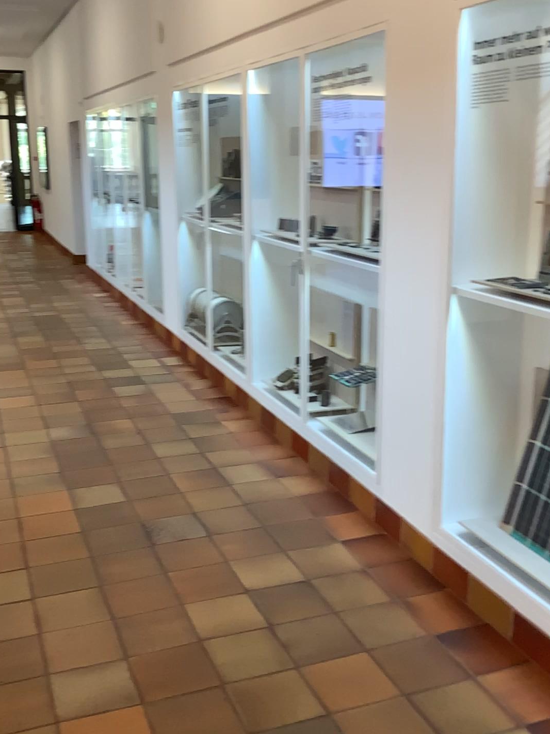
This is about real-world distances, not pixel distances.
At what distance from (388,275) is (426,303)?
0.82 ft

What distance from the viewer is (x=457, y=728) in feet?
7.98

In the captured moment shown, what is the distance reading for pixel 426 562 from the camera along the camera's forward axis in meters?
3.31

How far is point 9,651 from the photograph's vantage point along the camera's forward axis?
2787 millimetres

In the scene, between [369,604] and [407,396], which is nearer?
[369,604]

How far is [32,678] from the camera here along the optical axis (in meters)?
2.65

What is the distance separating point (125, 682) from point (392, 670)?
0.85 m

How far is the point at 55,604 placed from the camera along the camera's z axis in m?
3.06

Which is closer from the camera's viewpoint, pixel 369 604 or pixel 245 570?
pixel 369 604

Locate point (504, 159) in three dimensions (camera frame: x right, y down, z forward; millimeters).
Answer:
(880, -793, 3107)

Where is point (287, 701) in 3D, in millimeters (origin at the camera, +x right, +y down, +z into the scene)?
(39, 1008, 2543)

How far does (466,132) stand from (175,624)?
2058 millimetres

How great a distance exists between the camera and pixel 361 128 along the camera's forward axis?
4.43 metres

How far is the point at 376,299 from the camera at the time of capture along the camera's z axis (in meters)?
3.46

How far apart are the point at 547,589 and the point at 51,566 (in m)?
1.88

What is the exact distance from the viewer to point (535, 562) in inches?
113

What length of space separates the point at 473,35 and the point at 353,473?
80.1 inches

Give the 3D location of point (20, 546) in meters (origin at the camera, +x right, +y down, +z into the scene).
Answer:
(-1.06, 0.75, 3.49)

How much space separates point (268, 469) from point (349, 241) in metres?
1.30

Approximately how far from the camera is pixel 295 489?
4.10 meters
